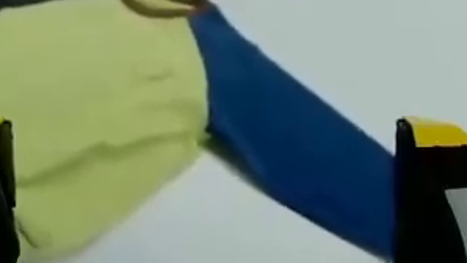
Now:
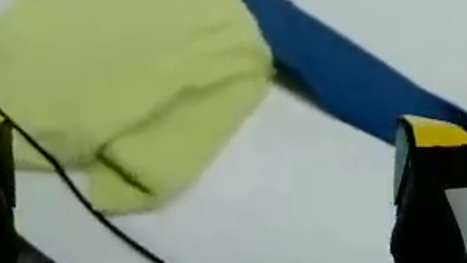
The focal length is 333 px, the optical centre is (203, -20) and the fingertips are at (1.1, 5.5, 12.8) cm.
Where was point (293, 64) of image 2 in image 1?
[228, 129]
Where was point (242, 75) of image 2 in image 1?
[171, 136]
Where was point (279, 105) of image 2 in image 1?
[206, 174]
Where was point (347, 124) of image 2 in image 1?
[277, 202]
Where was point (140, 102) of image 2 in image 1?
[50, 154]
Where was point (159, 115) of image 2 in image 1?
[66, 169]
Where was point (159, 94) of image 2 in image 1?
[70, 148]
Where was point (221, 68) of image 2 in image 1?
[149, 124]
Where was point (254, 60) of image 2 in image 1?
[190, 118]
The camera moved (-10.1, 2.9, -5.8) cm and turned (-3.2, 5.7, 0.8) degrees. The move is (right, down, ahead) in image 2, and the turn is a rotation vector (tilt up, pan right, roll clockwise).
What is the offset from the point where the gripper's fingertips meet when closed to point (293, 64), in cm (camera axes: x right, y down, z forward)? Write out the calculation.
Match in image 1: (228, 129)
Lens distortion: noticeable, but triangulation still works here
With the camera's turn undone = (228, 129) rotated by (3.2, -5.7, -0.8) degrees = (197, 107)
Shift in x = 197 - 293 = -96 px
Pixels from centre = 197 - 203 = -6 px
Depth = (focal length * move right - pixels from centre * move ahead) / shift = (333 * (-10.1) - (-6) * (-5.8)) / (-96) = (-3363.3 - 34.8) / (-96) = -3398.1 / (-96) = 35.4 cm
Right of the camera: about 10.0 cm
Down from the camera: about 9.5 cm
Offset = (right, down, depth) - fingertips = (10.0, 9.5, 35.4) - (1.1, 5.5, 12.8) = (8.9, 4.0, 22.6) cm
Would closing now pinch that exact spot? no
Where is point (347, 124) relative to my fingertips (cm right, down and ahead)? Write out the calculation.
Match in image 1: (277, 202)
Lens distortion: noticeable, but triangulation still works here
With the camera's turn undone = (277, 202) rotated by (3.2, -5.7, -0.8) degrees = (244, 172)
Shift in x = 244 - 347 = -103 px
Pixels from centre = 244 - 203 = 41 px
Depth = (focal length * move right - pixels from centre * move ahead) / shift = (333 * (-10.1) - 41 * (-5.8)) / (-103) = (-3363.3 - (-237.8)) / (-103) = -3125.5 / (-103) = 30.3 cm
Right of the camera: about 15.1 cm
Down from the camera: about 15.2 cm
Offset = (right, down, depth) - fingertips = (15.1, 15.2, 30.3) - (1.1, 5.5, 12.8) = (14.0, 9.7, 17.5) cm
Would closing now pinch that exact spot? no
